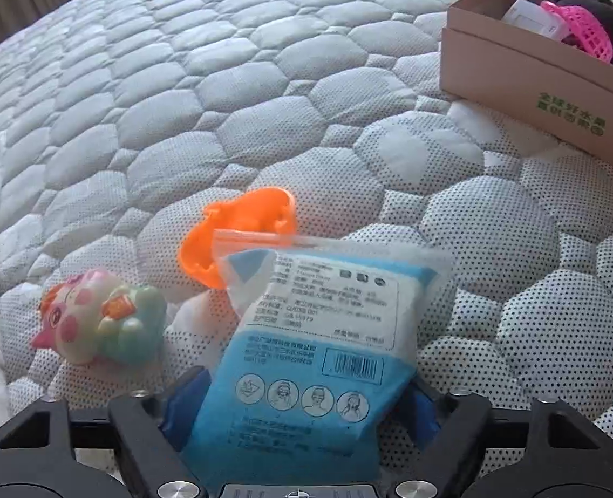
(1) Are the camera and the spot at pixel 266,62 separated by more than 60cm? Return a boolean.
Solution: False
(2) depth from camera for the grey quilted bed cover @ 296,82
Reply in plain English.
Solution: Estimated at 29cm.
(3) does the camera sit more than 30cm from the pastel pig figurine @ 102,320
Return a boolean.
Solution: False
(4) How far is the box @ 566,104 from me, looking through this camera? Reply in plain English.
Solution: Roughly 20cm.
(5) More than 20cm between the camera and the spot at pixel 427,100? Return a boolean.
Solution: True
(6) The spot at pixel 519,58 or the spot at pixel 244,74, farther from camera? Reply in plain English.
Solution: The spot at pixel 244,74, it's more distant.
